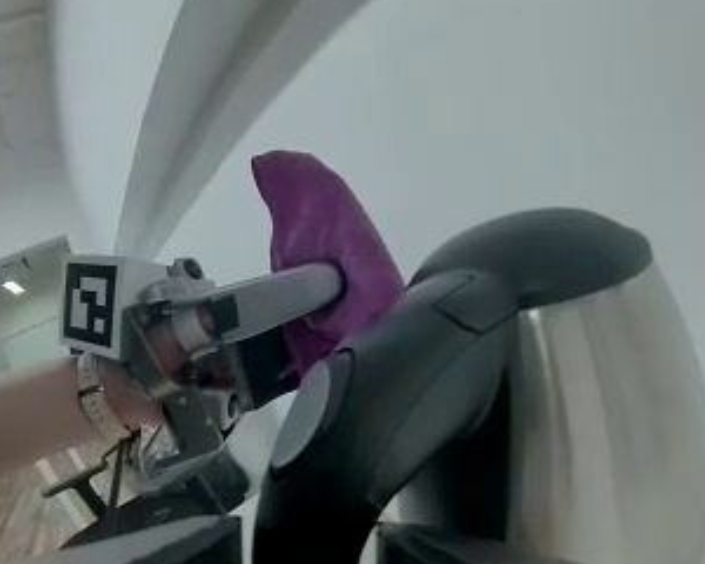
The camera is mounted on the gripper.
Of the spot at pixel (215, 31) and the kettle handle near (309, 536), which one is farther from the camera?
the spot at pixel (215, 31)
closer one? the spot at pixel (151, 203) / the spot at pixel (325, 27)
the spot at pixel (325, 27)
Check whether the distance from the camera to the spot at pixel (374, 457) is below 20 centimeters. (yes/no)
yes
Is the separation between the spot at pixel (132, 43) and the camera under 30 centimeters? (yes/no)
no
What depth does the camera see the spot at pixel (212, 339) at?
18.4 centimeters
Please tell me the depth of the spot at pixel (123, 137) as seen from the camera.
90.2 centimeters
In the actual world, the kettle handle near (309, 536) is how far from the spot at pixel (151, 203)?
151.8 centimeters
